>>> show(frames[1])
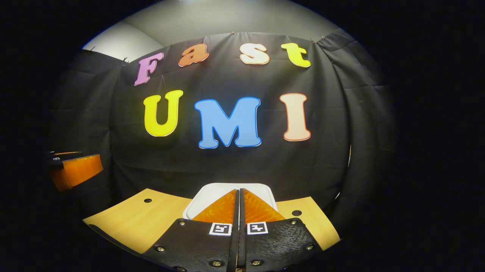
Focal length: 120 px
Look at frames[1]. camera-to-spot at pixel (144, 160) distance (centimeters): 60.9
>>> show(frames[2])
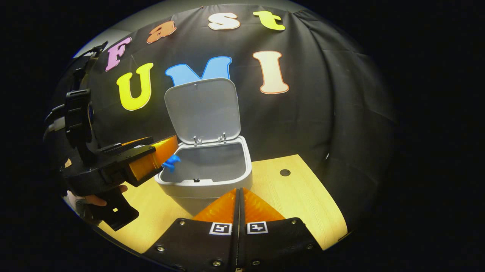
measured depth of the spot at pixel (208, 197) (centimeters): 19.8
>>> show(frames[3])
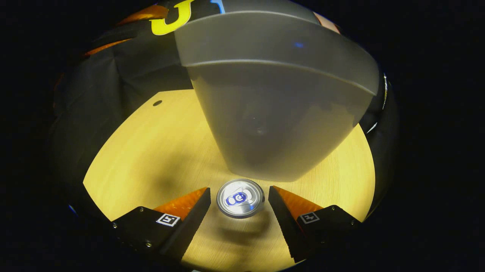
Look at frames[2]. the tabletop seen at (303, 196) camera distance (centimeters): 39.6
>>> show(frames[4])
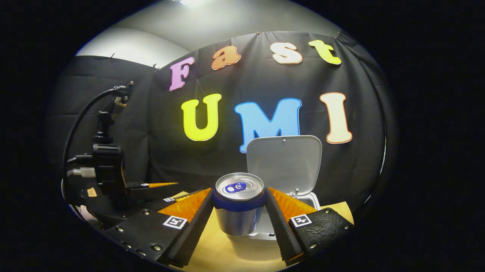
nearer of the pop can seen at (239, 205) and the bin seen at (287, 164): pop can
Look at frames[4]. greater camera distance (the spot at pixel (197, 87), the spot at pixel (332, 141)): spot at pixel (197, 87)
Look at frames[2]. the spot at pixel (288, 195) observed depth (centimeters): 41.8
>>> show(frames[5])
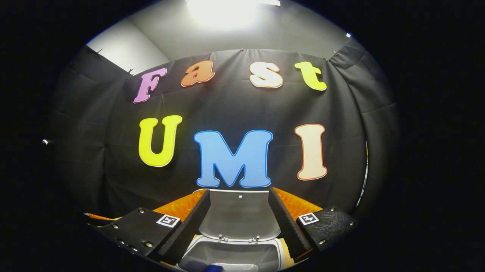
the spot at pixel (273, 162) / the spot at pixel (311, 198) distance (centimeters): 30.6
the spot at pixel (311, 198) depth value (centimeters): 44.6
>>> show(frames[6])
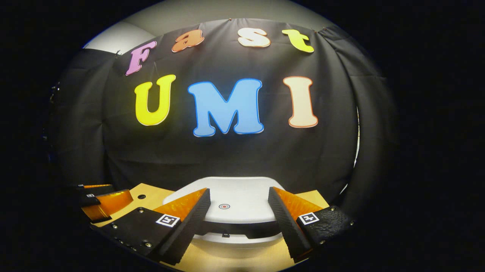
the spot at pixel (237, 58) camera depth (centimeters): 47.4
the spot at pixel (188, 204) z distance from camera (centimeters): 9.9
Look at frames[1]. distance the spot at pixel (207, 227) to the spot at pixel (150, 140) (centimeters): 76.3
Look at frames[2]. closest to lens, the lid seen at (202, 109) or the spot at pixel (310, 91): lid seen at (202, 109)
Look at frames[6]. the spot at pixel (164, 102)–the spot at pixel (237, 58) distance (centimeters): 43.8
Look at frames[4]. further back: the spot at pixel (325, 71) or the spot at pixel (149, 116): spot at pixel (149, 116)
